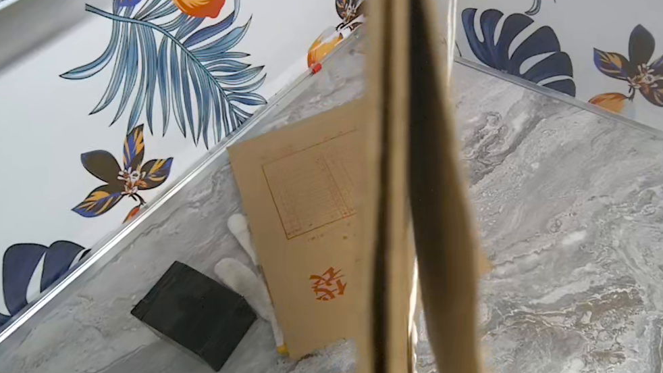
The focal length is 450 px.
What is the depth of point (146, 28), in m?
0.52
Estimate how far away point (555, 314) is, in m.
0.48
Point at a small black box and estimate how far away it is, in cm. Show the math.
Pixel: (192, 309)
Endpoints: (155, 284), (239, 341)
Span in pixels = sqrt((239 - 155)^2 + (341 - 284)^2) = 102 px
Actual span: about 10.6 cm
Depth = focal length * actual span / span in pixels = 450 * 10.6 / 102 = 46.8 cm
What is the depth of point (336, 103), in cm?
70.3
